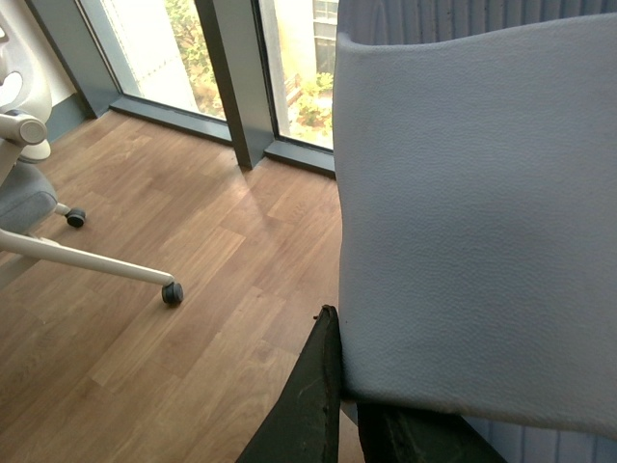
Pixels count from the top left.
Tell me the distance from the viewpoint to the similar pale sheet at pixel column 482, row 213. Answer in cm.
6.6 cm
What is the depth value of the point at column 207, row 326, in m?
0.911 m
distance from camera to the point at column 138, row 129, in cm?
157.2 cm
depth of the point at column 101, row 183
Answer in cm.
133.8 cm
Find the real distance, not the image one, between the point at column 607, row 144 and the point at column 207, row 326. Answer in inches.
36.3 in
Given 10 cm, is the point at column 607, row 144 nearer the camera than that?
Yep
